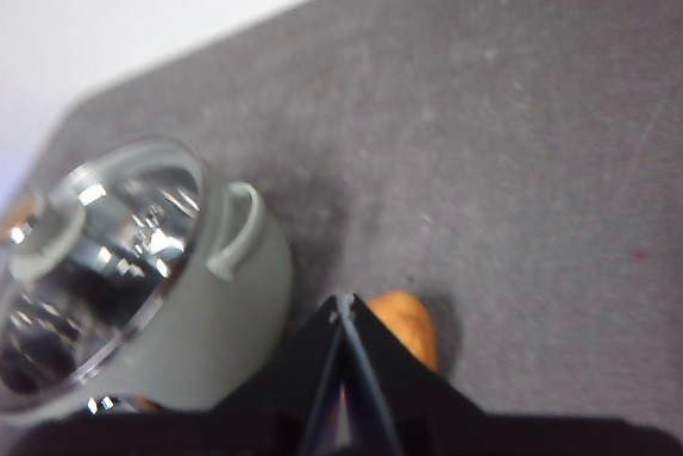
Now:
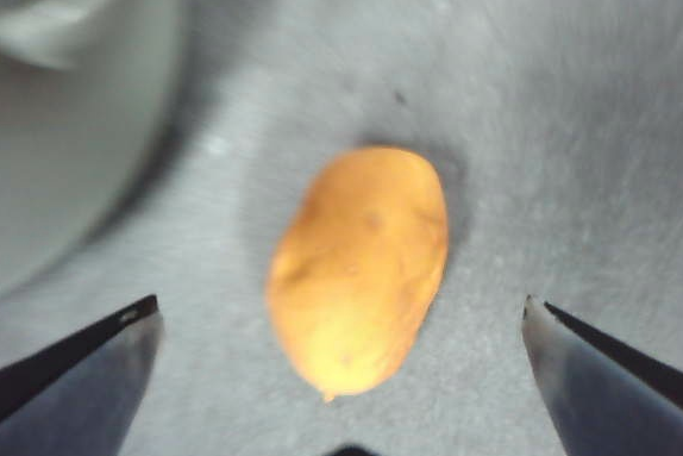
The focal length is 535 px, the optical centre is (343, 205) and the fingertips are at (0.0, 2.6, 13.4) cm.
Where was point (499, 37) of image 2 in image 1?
[457, 235]
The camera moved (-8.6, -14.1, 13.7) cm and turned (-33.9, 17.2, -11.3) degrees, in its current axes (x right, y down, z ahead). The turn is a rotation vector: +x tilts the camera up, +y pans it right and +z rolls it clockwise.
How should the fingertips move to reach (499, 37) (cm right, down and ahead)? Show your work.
Match in image 1: (457, 235)
Lens distortion: small
With the camera's turn undone = (457, 235) rotated by (33.9, -17.2, 11.3) degrees = (321, -101)
Shift in x = 321 - 499 = -178 px
Pixels from centre = 321 - 343 = -22 px
Depth = (focal length * move right - pixels from centre * move ahead) / shift = (535 * (-8.6) - (-22) * 13.7) / (-178) = (-4601 - (-301.4)) / (-178) = -4299.6 / (-178) = 24.2 cm
Right of the camera = (x - centre x) * depth / focal length = (499 - 343) * 24.2 / 535 = 7.1 cm
Down from the camera = (y - centre y) * depth / focal length = (37 - 205) * 24.2 / 535 = -7.6 cm
Offset = (right, down, depth) - fingertips = (7.1, -7.6, 24.2) - (0.0, 2.6, 13.4) = (7.1, -10.2, 10.8) cm
Is that point where the fingertips would close? no
